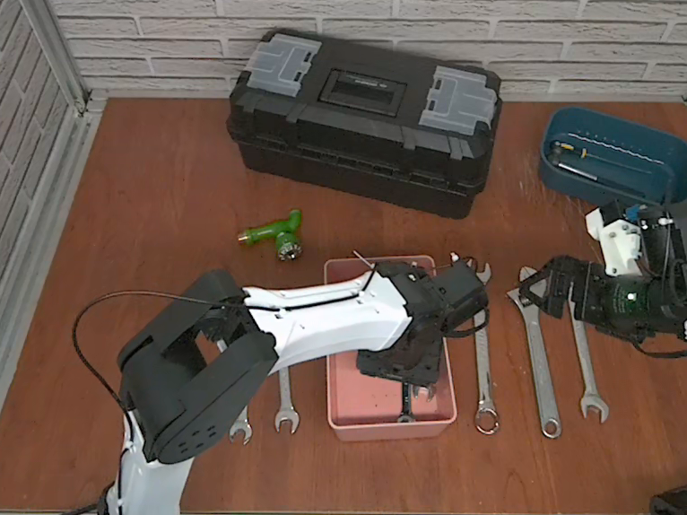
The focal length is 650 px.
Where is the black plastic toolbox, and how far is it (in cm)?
(309, 111), 97.2 cm
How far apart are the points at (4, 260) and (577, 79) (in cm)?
105.4
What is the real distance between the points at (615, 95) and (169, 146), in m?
0.852
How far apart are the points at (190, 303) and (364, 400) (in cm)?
43.5
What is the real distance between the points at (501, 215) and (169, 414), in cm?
70.4
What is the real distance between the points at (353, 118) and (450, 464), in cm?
48.7
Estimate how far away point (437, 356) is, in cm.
80.4
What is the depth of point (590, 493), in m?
0.806
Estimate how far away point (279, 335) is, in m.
0.510
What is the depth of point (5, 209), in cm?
103.5
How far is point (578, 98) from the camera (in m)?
1.267
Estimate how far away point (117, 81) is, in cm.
124.4
